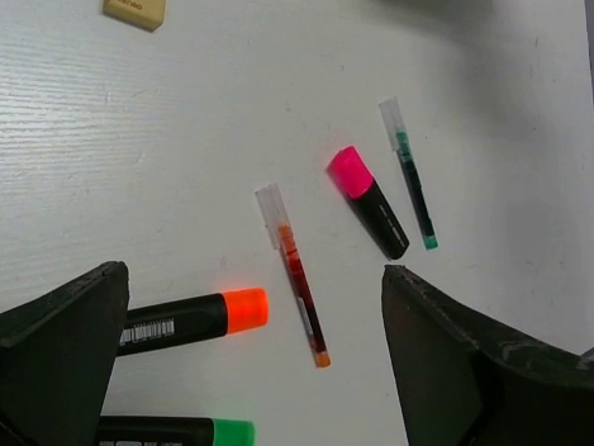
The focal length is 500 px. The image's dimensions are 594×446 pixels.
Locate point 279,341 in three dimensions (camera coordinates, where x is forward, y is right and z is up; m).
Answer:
(0.352, -0.013, -0.083)

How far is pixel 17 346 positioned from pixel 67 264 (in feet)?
0.632

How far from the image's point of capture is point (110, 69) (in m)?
0.278

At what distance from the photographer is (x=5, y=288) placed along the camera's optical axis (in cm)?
24.1

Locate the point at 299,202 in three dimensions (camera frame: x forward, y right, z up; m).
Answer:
(0.368, 0.002, 0.015)

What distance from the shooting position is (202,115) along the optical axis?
31.7 cm

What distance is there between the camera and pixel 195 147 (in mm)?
313

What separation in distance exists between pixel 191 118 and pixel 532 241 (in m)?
0.457

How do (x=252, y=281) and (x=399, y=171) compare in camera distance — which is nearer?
(x=252, y=281)

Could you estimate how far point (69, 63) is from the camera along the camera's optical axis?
0.865 ft

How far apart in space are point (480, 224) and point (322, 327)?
239 mm

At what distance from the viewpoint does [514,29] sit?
1.929 ft

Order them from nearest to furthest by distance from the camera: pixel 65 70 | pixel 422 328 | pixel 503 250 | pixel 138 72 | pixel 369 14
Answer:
pixel 422 328 < pixel 65 70 < pixel 138 72 < pixel 369 14 < pixel 503 250

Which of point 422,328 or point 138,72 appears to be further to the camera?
point 138,72

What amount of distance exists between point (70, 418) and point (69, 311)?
0.024 meters

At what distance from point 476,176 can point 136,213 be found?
1.215ft

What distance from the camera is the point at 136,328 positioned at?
272 millimetres

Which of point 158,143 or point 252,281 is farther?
point 252,281

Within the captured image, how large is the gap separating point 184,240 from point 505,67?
446 millimetres

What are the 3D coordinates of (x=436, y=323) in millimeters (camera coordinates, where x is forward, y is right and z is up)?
(100, 27, -20)

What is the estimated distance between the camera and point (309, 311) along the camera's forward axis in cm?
36.2

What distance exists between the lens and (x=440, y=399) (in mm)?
99

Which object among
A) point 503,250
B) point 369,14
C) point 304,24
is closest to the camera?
point 304,24
